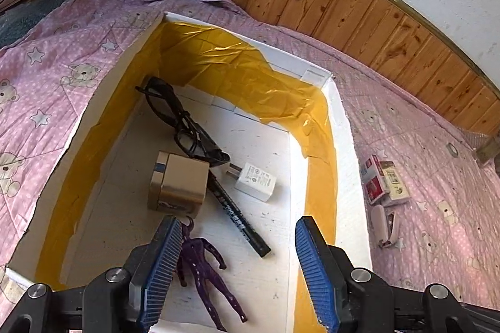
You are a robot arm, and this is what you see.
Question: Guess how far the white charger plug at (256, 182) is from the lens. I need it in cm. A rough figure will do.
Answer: The camera sees the white charger plug at (256, 182) at a depth of 31 centimetres.

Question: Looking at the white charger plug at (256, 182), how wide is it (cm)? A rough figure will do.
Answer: Edge to edge, the white charger plug at (256, 182) spans 3 centimetres.

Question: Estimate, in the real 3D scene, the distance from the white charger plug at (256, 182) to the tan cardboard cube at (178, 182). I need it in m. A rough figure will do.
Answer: The actual distance between the white charger plug at (256, 182) and the tan cardboard cube at (178, 182) is close to 0.10 metres.

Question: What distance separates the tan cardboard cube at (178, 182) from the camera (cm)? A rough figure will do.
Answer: Along the camera's viewing axis, the tan cardboard cube at (178, 182) is 25 centimetres out.

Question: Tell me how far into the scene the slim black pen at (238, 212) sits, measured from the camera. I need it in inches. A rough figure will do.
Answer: The distance between the lens and the slim black pen at (238, 212) is 11 inches.

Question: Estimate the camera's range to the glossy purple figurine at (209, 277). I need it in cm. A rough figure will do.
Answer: The z-distance from the camera to the glossy purple figurine at (209, 277) is 24 centimetres.

